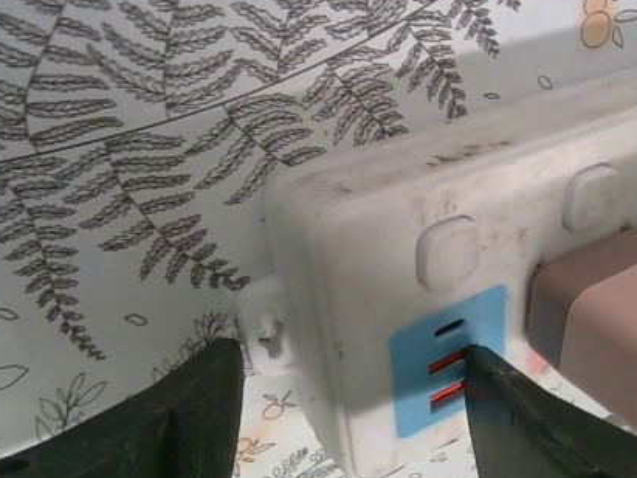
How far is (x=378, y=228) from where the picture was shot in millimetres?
119

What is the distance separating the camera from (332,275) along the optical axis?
0.391ft

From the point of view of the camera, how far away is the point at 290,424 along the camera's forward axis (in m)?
0.17

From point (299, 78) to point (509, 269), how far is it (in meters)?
0.06

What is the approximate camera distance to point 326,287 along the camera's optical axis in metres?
0.12

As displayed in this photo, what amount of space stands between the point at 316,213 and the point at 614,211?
81mm

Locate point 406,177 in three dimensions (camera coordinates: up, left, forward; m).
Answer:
(0.012, -0.018, 0.121)

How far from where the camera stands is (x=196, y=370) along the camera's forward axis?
0.392 feet

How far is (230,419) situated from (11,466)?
0.07 metres

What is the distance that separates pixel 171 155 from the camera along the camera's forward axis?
127 mm

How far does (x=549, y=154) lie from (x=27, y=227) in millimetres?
109

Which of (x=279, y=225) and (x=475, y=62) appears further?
(x=475, y=62)

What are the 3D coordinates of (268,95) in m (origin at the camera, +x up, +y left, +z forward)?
(0.030, 0.010, 0.132)

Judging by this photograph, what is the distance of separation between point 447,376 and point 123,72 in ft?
0.32

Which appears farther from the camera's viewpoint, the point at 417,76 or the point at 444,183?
the point at 417,76

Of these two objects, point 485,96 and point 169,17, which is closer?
point 169,17

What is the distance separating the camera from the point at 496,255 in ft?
0.45

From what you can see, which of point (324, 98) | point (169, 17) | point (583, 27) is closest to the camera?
point (169, 17)

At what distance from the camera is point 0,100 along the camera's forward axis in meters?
0.11

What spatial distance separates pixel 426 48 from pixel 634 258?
0.229 feet

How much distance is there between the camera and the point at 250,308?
5.79 inches

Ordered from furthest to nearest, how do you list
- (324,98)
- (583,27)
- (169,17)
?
(583,27), (324,98), (169,17)

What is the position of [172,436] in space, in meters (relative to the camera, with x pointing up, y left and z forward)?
(-0.031, 0.023, 0.093)
